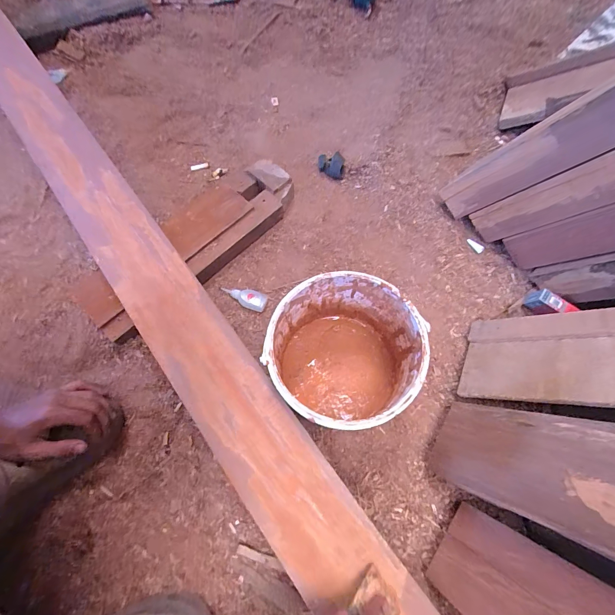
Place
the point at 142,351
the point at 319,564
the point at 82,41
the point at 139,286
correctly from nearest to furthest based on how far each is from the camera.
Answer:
the point at 319,564, the point at 139,286, the point at 142,351, the point at 82,41

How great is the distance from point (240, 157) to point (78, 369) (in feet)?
1.84

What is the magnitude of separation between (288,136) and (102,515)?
2.644 feet

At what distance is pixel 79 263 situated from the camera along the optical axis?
60.9 centimetres

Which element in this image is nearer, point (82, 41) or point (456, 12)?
point (82, 41)

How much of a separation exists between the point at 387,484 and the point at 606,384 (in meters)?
0.30

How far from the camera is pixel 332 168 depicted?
693mm

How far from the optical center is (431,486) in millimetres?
468

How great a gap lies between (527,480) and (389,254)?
0.40 metres

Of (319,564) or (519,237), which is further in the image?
(519,237)

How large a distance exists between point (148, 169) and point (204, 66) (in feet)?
1.27

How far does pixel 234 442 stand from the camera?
0.39 m

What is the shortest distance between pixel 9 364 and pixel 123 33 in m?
0.92

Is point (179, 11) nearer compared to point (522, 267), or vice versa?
point (522, 267)

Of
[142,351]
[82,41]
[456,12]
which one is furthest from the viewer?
[456,12]

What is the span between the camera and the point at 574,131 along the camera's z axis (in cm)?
41.9

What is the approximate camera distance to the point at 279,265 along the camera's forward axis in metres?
0.61

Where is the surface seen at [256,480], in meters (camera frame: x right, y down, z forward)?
(-0.060, 0.204, 0.379)

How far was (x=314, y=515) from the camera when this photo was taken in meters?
0.36

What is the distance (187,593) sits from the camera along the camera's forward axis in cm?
41.7

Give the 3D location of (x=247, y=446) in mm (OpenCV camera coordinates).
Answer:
(-73, 170, 392)

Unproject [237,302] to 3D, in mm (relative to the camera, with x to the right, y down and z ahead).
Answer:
(-125, -8, 574)

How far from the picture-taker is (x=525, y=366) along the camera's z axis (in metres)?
0.45
